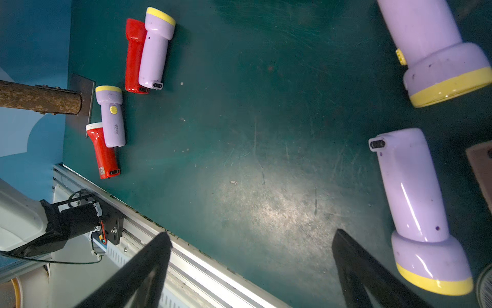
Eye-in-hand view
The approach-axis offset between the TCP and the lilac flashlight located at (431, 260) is 2.5 cm.
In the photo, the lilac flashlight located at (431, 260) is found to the right of the gripper.
